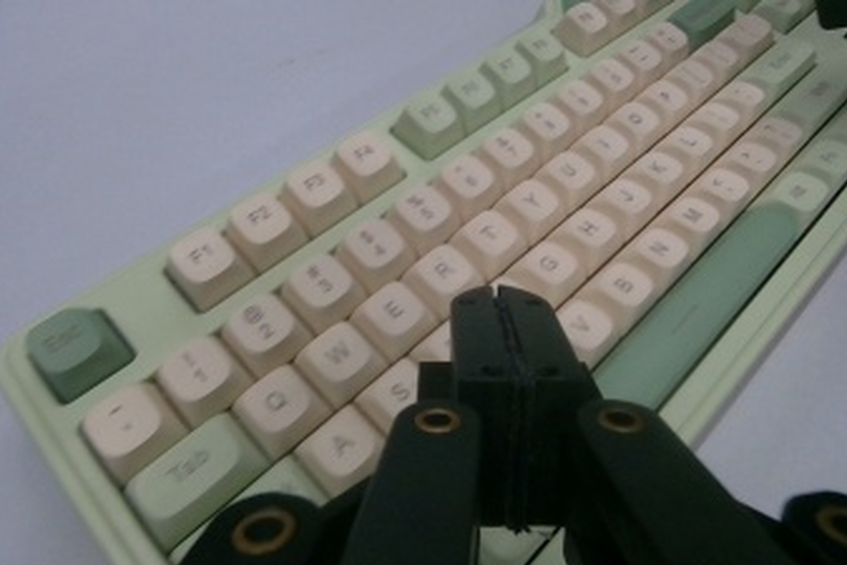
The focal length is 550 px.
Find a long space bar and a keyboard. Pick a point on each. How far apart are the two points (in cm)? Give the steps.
Long space bar: pixel (649, 362), depth ≈ 14.2 cm
Keyboard: pixel (642, 169), depth ≈ 17.8 cm
Difference across the image ≈ 6.0 cm
Depth difference = 17.8 − 14.2 = 3.6 cm
Distance = √(difference across the image² + depth difference²) = √(6.0² + 3.6²) = 7.0 cm
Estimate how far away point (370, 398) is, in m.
0.133
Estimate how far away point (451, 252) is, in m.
0.156
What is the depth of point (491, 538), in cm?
11.4
